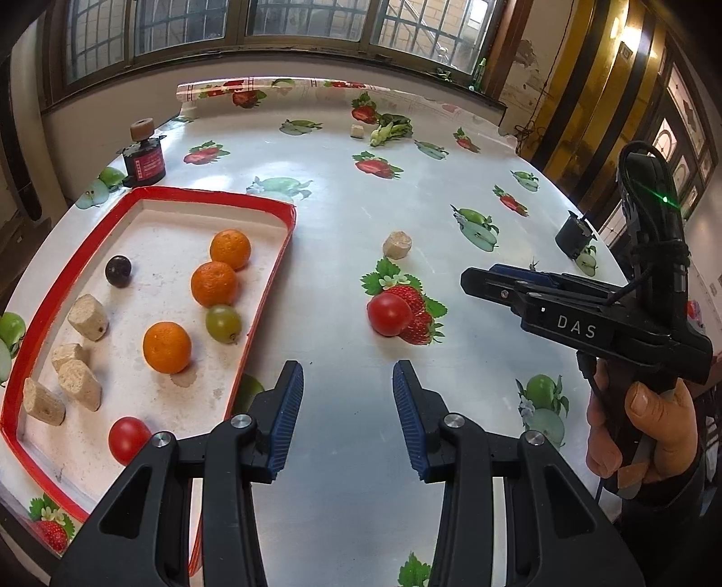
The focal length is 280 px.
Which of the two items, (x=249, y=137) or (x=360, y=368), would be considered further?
(x=249, y=137)

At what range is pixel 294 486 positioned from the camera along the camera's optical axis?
138mm

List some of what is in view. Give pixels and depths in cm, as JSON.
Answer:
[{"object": "green grape", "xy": [222, 323], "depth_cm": 17.2}, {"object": "dark plum", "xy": [118, 270], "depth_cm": 18.0}, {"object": "red tomato", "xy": [127, 439], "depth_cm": 10.6}]

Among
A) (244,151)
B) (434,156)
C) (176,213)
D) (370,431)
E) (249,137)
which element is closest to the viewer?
(370,431)

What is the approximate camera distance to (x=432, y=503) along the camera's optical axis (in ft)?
0.46

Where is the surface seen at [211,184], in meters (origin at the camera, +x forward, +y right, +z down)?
(0.302, -0.170, -0.140)

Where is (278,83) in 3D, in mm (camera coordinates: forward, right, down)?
(410, -132, -411)

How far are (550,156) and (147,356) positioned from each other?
1.70 metres

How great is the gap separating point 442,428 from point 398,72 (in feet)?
4.65

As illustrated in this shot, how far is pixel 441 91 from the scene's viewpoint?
1033 mm

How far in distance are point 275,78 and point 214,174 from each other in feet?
0.92

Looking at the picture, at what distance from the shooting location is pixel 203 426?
0.483 feet

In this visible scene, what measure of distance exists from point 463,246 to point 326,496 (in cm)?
29.0

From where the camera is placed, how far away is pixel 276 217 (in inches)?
10.18

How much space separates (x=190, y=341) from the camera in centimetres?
16.4

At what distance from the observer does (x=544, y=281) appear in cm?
16.7

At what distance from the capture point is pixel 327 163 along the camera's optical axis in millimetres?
373

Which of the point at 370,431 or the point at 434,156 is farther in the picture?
the point at 434,156
